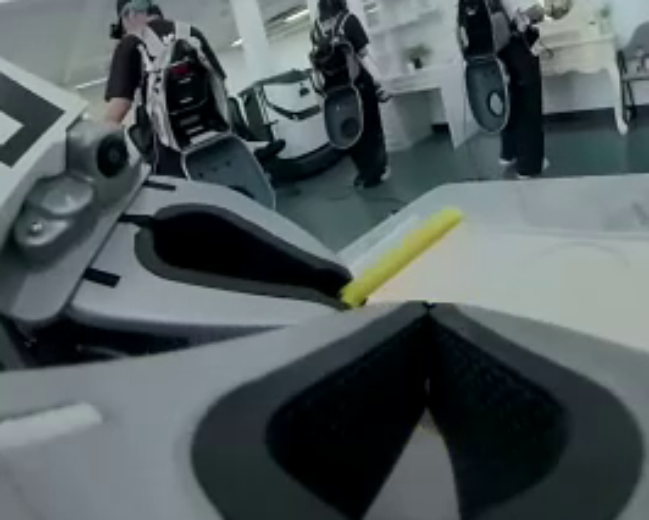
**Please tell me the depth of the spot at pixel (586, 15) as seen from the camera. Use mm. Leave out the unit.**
1883

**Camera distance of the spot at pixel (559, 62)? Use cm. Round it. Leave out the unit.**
211

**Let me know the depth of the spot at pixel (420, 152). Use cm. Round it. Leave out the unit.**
328

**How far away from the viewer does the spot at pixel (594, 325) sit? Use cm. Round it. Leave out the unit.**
18

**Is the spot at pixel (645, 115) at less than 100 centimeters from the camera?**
no

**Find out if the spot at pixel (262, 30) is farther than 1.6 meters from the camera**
yes

